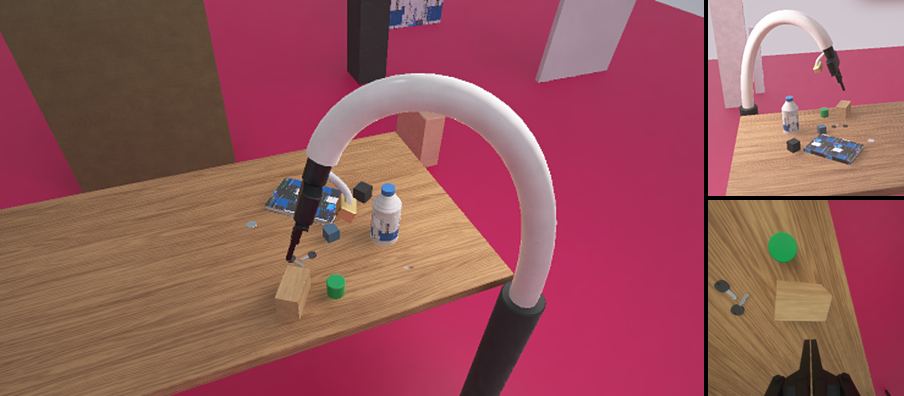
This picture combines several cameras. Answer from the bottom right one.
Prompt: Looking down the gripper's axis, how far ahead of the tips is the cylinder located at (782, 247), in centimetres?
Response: About 5.1 centimetres

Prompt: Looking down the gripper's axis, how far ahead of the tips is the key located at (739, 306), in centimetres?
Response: About 9.5 centimetres

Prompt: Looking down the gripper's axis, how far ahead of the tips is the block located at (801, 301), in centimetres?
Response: About 5.9 centimetres

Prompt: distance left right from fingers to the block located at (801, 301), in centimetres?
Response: 1.3 centimetres left

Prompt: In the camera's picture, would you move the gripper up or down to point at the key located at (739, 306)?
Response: Up

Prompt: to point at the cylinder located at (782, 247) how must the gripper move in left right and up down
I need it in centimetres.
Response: 3.6 centimetres left, then 10.9 centimetres up

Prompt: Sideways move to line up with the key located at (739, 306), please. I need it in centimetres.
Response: 12.4 centimetres left

